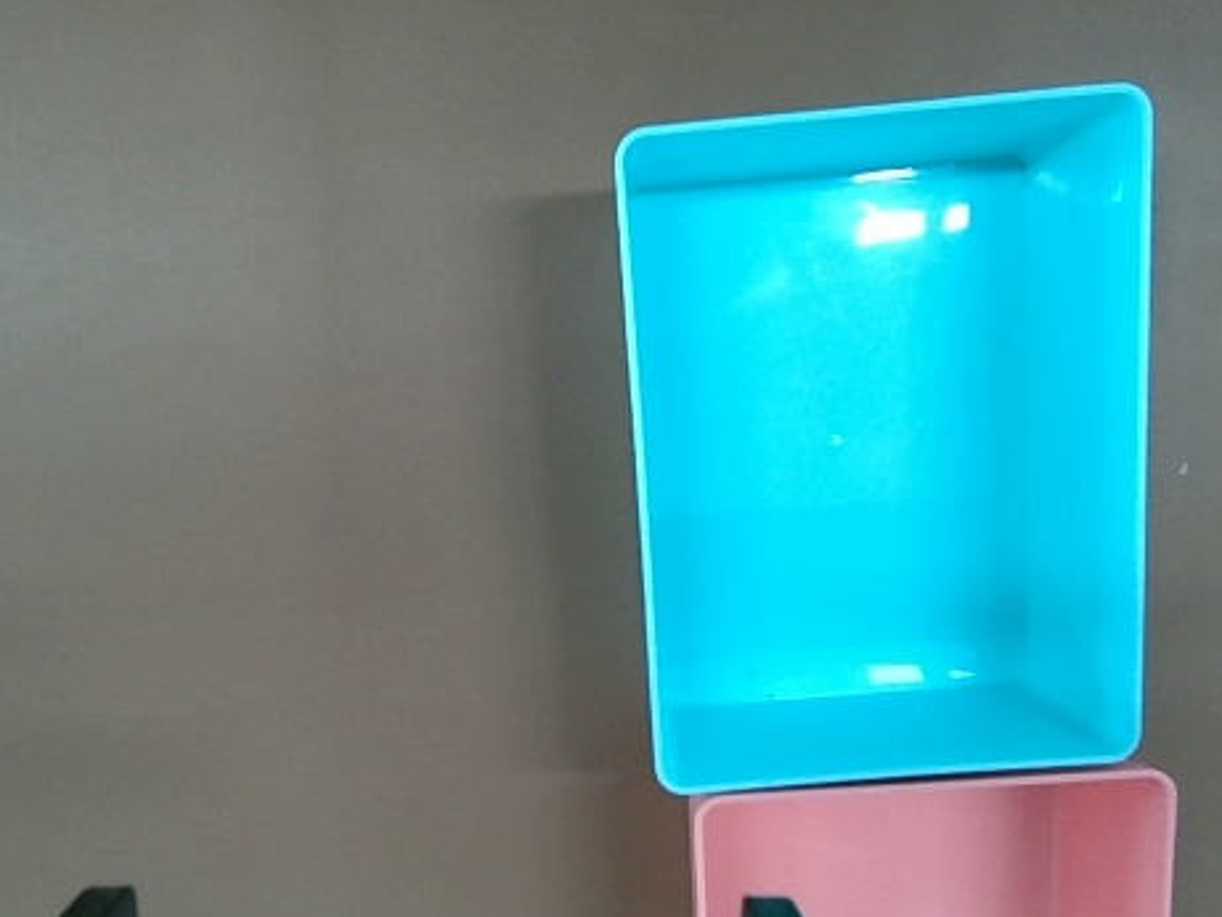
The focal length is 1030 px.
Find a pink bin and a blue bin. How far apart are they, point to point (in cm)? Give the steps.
Pink bin: pixel (990, 910), depth ≈ 62.5 cm
Blue bin: pixel (889, 303), depth ≈ 56.9 cm
Difference in the image plane ≈ 36.8 cm
Depth difference = 62.5 − 56.9 = 5.6 cm
Straight-line distance = √(difference in the image plane² + depth difference²) = √(36.8² + 5.6²) = 37.2 cm
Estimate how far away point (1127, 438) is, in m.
0.488
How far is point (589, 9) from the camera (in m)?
0.548
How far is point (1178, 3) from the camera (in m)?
0.539
